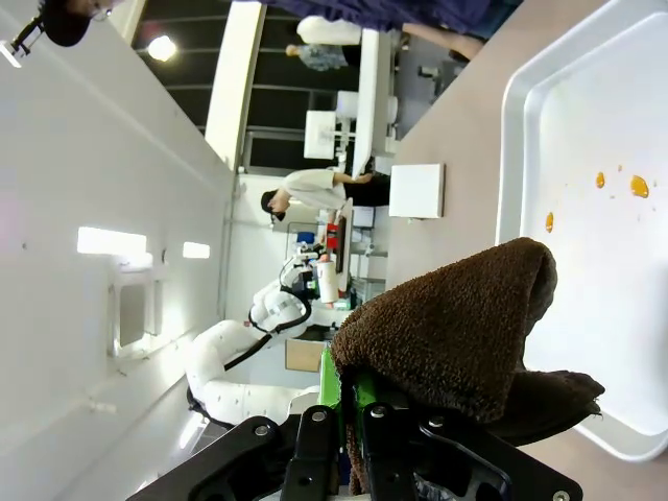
I'd like the distance from the camera to the silver tray at <586, 303>. -> About 0.29 m
What depth does the camera see pixel <310, 58> at? -> About 4.79 m
Does the brown cloth at <450, 333> lie beyond 0.07 m of the camera? -> Yep
Is it pixel <194, 254> or pixel <217, 371> that's closer to the camera? -> Pixel <217, 371>
Of pixel <252, 273> and pixel <189, 150>, is the latter farther from the camera? -> Nope
Say how much deeper pixel <254, 21> sits than pixel <86, 221>. -> About 2.42 m
